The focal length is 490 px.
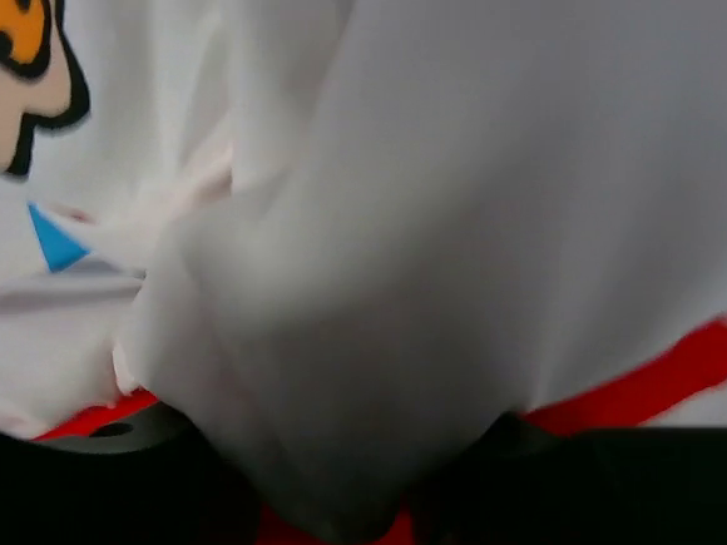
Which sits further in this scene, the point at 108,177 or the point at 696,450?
the point at 108,177

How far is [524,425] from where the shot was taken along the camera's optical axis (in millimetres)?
79

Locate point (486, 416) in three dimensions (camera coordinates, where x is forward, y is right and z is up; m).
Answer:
(0.084, 0.021, -0.025)

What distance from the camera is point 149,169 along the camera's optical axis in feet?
0.50

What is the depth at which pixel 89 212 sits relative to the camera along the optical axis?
0.527 ft

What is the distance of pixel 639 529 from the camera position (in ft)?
0.12

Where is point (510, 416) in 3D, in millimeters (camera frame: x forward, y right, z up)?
(85, 26, -25)

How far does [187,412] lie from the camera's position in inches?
3.33

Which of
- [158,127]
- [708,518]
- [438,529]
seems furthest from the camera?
[158,127]

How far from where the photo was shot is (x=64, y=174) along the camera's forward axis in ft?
0.52

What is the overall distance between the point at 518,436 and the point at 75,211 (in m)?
0.15

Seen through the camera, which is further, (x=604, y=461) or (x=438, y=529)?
(x=438, y=529)

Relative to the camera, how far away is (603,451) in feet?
0.13

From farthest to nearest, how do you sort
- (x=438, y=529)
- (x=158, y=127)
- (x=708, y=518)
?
1. (x=158, y=127)
2. (x=438, y=529)
3. (x=708, y=518)

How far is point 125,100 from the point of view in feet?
0.50

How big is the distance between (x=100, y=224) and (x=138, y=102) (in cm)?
4.1

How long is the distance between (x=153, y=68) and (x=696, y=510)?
16.1 cm

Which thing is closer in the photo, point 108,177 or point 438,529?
point 438,529

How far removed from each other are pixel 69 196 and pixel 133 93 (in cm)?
4.1

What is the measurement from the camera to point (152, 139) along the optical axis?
15.2cm

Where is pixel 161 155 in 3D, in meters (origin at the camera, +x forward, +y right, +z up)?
(0.152, -0.063, 0.036)
